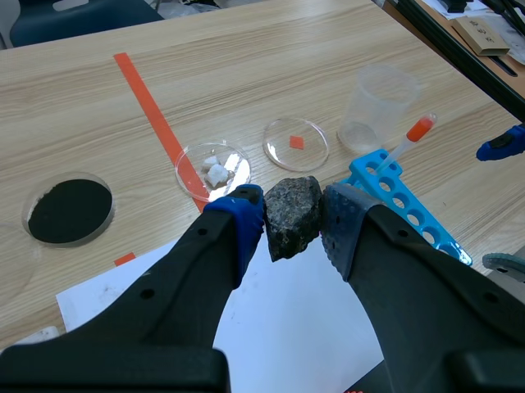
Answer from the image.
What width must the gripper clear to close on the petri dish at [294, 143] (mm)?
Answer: 91 millimeters
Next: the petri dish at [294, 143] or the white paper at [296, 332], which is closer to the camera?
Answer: the white paper
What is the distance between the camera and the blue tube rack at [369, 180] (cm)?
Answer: 33.5 centimeters
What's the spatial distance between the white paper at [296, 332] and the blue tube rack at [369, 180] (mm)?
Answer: 170 millimeters
